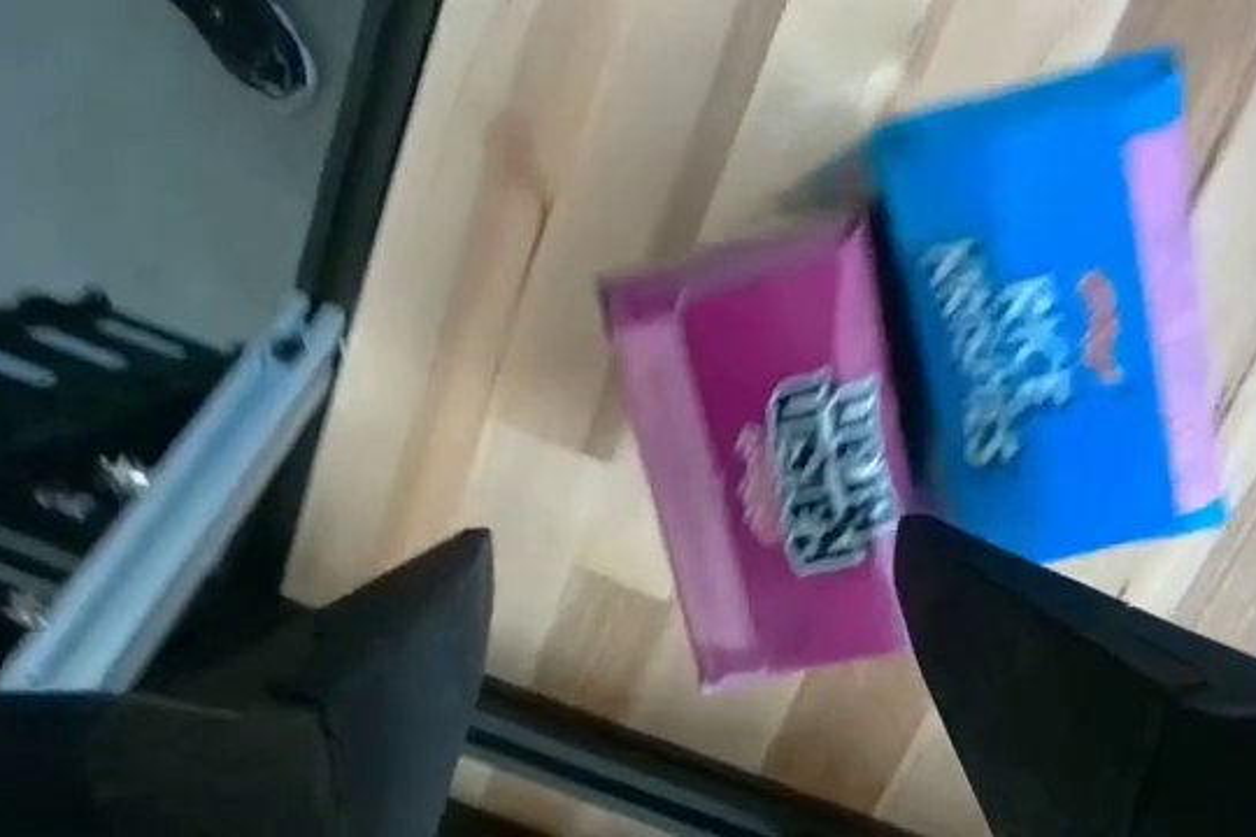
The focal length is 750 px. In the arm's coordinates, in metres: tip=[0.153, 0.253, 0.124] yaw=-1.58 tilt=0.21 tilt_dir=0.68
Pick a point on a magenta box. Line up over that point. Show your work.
Magenta box: at (747, 335)
Spot straight below the gripper: (702, 524)
Gap right in the image ~ 0.006 m
Gap up in the image ~ 0.030 m
Image right, in the arm's axes = (cos(yaw), sin(yaw)) = (cos(-1.58), sin(-1.58)) = (-0.009, -1.000)
Image up, in the arm's axes = (-sin(yaw), cos(yaw)) = (1.000, -0.009)
Move = gap right * image right + gap up * image up = 0.006 * (-0.009, -1.000) + 0.030 * (1.000, -0.009) = (0.030, -0.006) m
Goal = tip + move = (0.153, 0.253) + (0.030, -0.006) = (0.183, 0.247) m
Distance to move = sqrt(0.030**2 + (-0.006)**2) = 0.031 m
Lined up before the move (within 0.02 m)? 0.031 >= 0.02, so no
